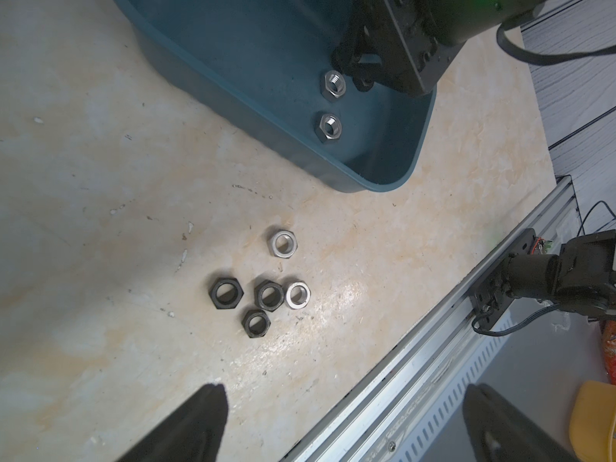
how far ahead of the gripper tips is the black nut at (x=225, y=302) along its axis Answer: 10.4 cm more.
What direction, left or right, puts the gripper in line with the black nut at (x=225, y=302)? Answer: Left.
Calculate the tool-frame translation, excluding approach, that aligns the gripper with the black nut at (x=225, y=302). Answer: Move 9.1 cm left and 4.5 cm down.
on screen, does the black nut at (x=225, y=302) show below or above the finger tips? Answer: In the frame, the black nut at (x=225, y=302) is above the finger tips.
